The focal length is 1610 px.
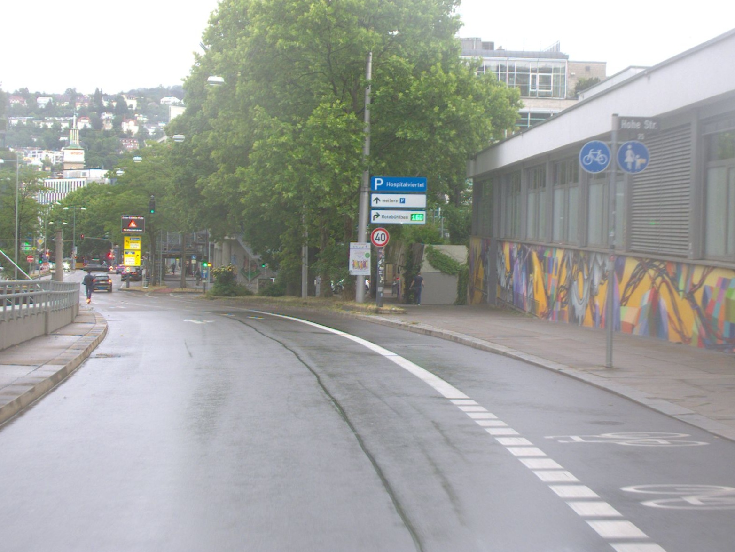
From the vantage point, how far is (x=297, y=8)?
2314 inches

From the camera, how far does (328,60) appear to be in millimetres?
57833

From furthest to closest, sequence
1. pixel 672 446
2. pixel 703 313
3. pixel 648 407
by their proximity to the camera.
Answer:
pixel 703 313, pixel 648 407, pixel 672 446

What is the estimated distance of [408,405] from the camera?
55.2 ft

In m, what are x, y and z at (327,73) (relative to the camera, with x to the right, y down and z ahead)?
(-1.42, -7.21, 57.70)

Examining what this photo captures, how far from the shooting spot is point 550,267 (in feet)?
157

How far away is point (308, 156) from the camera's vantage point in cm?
5575

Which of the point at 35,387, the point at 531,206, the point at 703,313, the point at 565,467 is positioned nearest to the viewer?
the point at 565,467

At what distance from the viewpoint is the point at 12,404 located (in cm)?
1538

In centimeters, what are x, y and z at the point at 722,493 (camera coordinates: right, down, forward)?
(232, 141, 1053)

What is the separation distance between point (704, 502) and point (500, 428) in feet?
14.4

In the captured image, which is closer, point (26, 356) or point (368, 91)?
point (26, 356)

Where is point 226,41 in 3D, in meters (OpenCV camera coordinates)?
(-6.26, -10.33, 71.27)

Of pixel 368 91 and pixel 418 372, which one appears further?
pixel 368 91

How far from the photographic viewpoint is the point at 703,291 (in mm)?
27051

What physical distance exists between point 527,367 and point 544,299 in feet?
87.8

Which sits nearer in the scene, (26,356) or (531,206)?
(26,356)

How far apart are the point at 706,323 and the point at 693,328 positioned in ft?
3.48

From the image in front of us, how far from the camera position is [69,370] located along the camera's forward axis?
67.2ft

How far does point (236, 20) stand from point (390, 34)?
370 inches

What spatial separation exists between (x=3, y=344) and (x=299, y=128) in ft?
114

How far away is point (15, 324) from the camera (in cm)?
2370

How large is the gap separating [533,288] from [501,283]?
1101 centimetres
